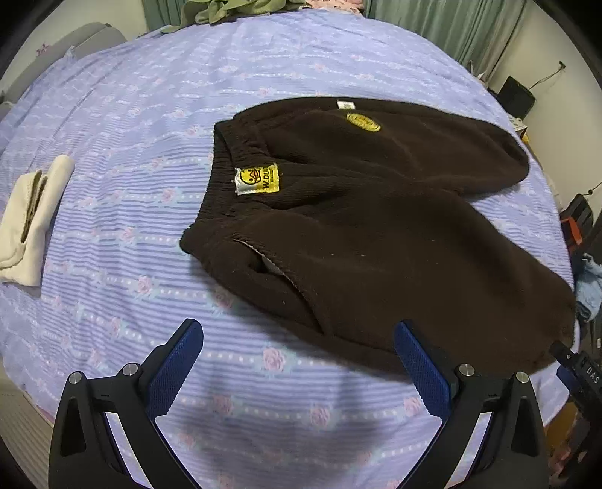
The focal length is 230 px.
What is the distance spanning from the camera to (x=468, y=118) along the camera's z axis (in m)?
0.291

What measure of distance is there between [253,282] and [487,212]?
0.310m

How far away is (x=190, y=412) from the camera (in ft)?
0.519

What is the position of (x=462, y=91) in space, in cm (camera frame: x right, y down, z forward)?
(44.7, -44.7, 38.4)

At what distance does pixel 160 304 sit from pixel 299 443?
0.582 feet

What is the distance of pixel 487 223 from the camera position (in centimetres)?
16.8

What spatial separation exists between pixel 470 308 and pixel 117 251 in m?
0.366

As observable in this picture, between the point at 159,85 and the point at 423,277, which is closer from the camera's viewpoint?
the point at 423,277

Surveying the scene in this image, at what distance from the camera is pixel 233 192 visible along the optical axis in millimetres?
196

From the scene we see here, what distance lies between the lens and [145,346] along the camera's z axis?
175mm

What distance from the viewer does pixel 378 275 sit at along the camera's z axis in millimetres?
165

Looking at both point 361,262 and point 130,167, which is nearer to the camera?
point 361,262

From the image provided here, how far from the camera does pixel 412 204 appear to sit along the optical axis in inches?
7.31

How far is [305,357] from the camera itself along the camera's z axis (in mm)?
176

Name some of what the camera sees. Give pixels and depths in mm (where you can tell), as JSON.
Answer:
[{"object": "bed", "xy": [112, 113]}, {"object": "folded cream cloth", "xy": [26, 226]}, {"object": "brown pants", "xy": [376, 226], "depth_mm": 188}]

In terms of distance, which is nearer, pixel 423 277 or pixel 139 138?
pixel 423 277

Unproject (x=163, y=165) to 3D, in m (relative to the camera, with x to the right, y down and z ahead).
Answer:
(-0.166, -0.112, 0.236)

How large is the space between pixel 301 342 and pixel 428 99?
466mm
